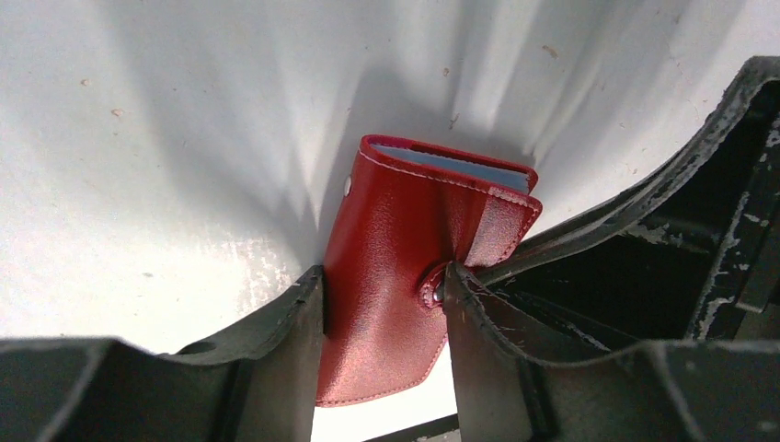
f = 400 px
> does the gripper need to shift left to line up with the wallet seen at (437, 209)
Nope
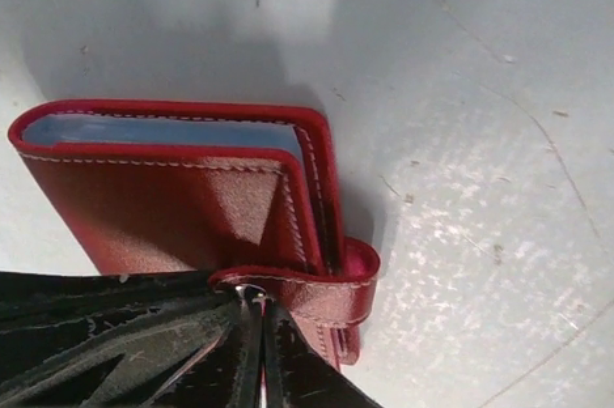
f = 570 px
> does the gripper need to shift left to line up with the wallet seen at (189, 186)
Yep
